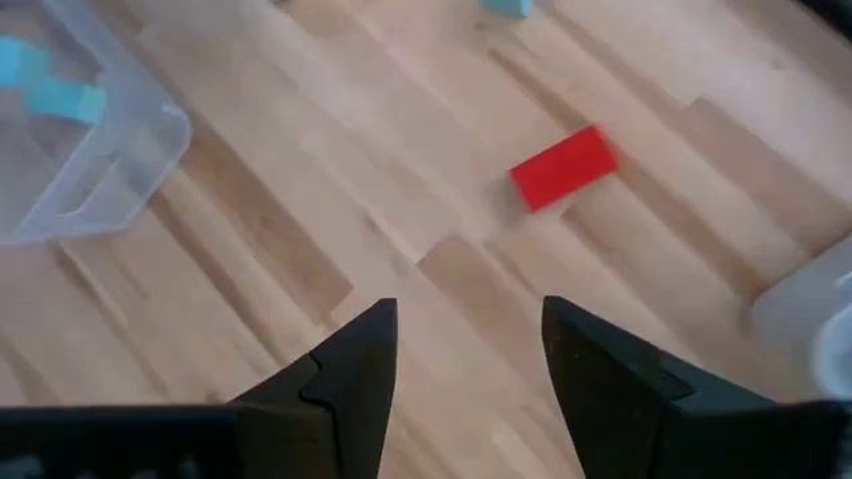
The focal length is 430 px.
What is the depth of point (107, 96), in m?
0.360
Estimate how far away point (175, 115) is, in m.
0.346
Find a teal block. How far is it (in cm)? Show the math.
Position in the image: (63, 99)
Edges: (61, 116), (68, 81)
Size in the image = sqrt((68 - 61)**2 + (116 - 81)**2) = 36 px
Actual size ~ 2.9 cm
Distance from the camera = focal length * actual size / size in the image = 430 * 2.9 / 36 = 34.6 cm
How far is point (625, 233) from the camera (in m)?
0.276
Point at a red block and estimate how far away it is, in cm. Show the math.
Position in the image: (578, 160)
Edges: (521, 189), (605, 146)
Size in the image = sqrt((605 - 521)**2 + (189 - 146)**2) = 94 px
Actual size ~ 5.7 cm
Distance from the camera = focal length * actual size / size in the image = 430 * 5.7 / 94 = 26.1 cm
